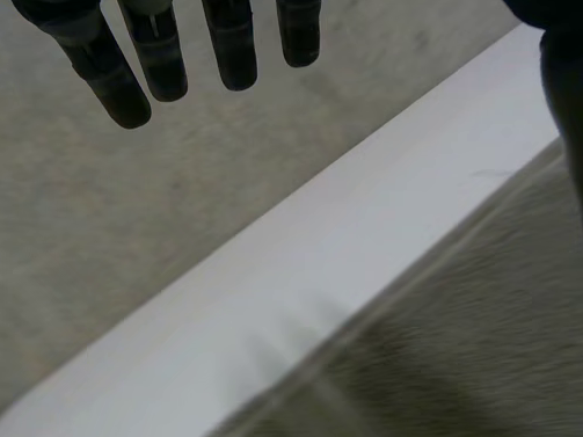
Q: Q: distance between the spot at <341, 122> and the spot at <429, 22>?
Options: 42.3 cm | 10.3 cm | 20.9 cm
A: 20.9 cm
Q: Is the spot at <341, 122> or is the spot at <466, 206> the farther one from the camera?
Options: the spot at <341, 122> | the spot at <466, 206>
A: the spot at <341, 122>
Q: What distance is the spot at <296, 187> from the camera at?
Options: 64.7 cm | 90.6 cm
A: 64.7 cm
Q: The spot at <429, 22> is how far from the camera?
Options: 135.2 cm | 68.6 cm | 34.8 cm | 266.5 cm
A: 68.6 cm
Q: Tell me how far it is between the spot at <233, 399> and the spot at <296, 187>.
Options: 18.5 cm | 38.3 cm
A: 38.3 cm
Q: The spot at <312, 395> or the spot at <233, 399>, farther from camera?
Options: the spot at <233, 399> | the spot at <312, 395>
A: the spot at <233, 399>
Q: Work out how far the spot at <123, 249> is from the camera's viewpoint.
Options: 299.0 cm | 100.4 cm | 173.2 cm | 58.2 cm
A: 58.2 cm
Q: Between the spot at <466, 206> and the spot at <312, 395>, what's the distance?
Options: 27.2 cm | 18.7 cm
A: 18.7 cm
